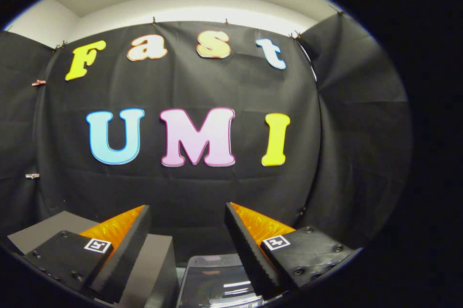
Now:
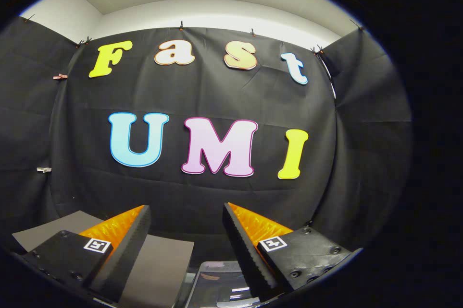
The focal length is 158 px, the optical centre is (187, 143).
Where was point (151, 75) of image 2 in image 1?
[124, 71]
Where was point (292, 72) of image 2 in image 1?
[269, 58]
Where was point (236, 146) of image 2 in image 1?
[214, 135]
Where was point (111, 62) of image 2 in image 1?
[86, 63]
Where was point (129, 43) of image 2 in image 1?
[102, 43]
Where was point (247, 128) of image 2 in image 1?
[224, 115]
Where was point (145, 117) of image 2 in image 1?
[121, 113]
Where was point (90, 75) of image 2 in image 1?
[66, 78]
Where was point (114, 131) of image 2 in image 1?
[92, 131]
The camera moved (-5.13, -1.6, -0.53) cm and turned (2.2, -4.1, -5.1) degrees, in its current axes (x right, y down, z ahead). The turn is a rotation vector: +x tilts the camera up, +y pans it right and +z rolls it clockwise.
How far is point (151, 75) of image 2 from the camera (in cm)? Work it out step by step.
Match in image 1: (124, 71)
Lens distortion: too large to triangulate
Depth ≈ 75.0 cm
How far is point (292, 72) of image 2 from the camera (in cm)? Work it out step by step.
Match in image 1: (269, 58)
Lens distortion: too large to triangulate
Depth ≈ 71.0 cm
